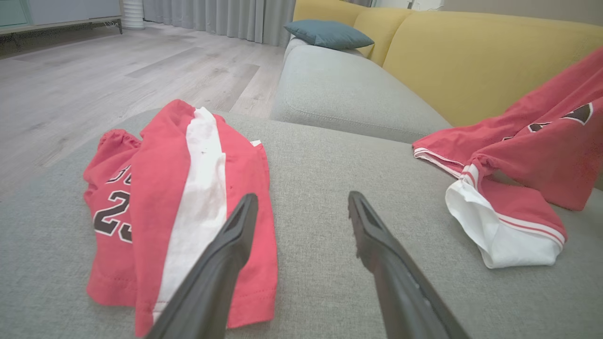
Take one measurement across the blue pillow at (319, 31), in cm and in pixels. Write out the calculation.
Actual size ≈ 64.1 cm
Opposite edges: (285, 25), (373, 42)
Apparent size = √((373 - 285)² + (42 - 25)²) = 90 px
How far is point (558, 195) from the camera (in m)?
0.32
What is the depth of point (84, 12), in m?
1.75
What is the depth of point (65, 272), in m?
0.15
